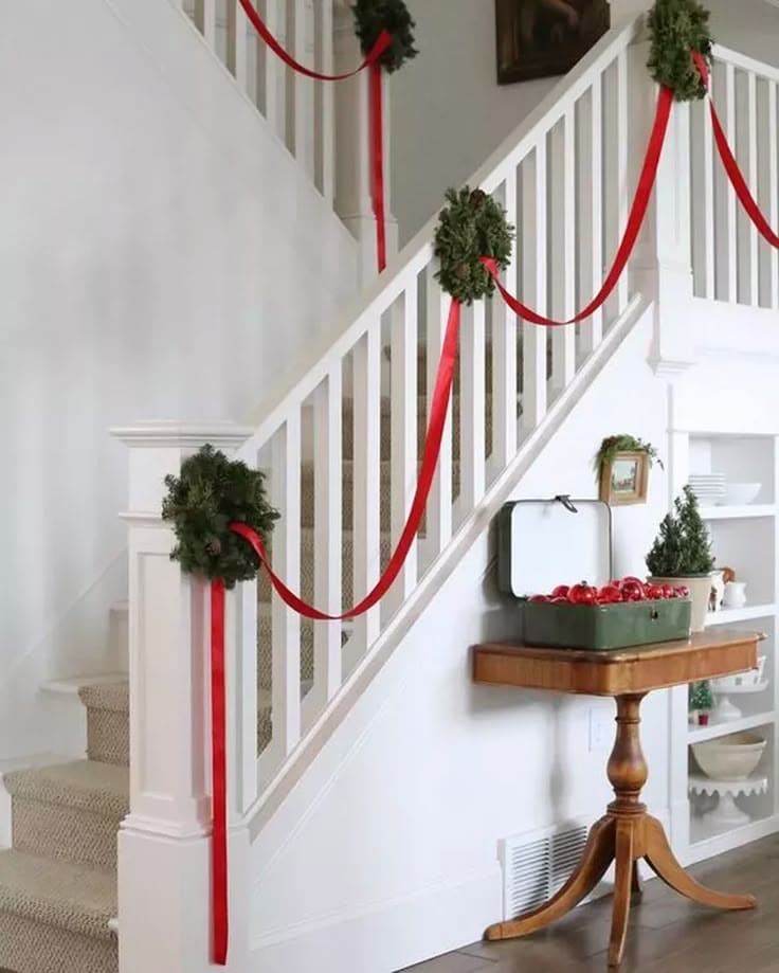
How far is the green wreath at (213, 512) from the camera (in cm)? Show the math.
Edge pixels: (220, 449), (221, 584)
Physical size: about 28.5 cm
Size in pixels = sqrt((221 - 220)^2 + (584 - 449)^2) = 135 px
Focal length: about 1620 px
Depth = focal length * physical size / size in pixels = 1620 * 28.5 / 135 = 342.0 cm
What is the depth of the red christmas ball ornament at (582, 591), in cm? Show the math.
Edge pixels: (569, 593), (598, 593)
Physical size: about 7.6 cm
Size in pixels = 598 - 569 = 29 px
Depth = focal length * physical size / size in pixels = 1620 * 7.6 / 29 = 424.6 cm
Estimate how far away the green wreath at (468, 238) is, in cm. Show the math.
Edge pixels: (467, 185), (467, 305)
Physical size: about 30.8 cm
Size in pixels = 305 - 185 = 120 px
Depth = focal length * physical size / size in pixels = 1620 * 30.8 / 120 = 415.8 cm
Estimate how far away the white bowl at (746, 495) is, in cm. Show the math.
Edge pixels: (726, 492), (760, 491)
Physical size: about 11.4 cm
Size in pixels = sqrt((760 - 726)^2 + (492 - 491)^2) = 34 px
Depth = focal length * physical size / size in pixels = 1620 * 11.4 / 34 = 543.2 cm
